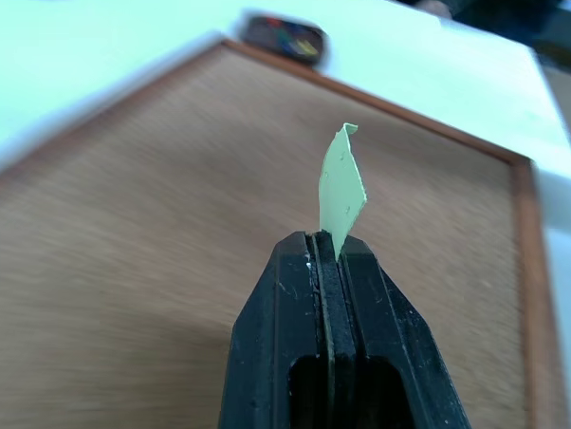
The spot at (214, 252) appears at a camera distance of 18.2 centimeters.
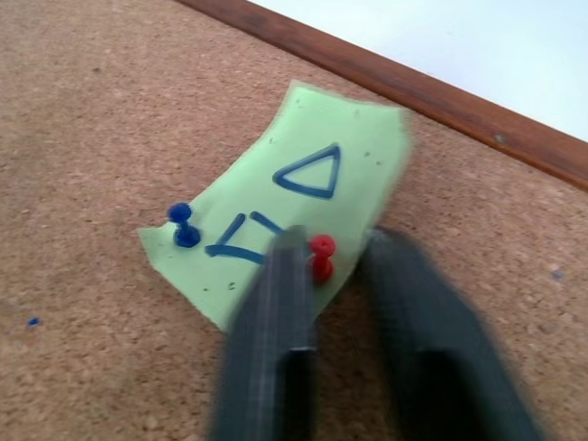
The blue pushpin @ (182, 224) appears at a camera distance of 10.0 centimeters.
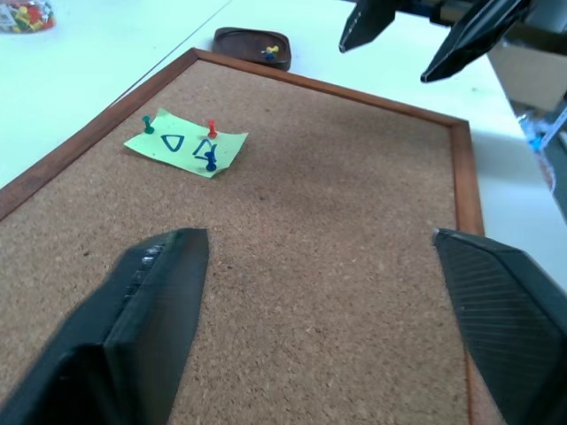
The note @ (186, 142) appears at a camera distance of 26.2 centimeters.
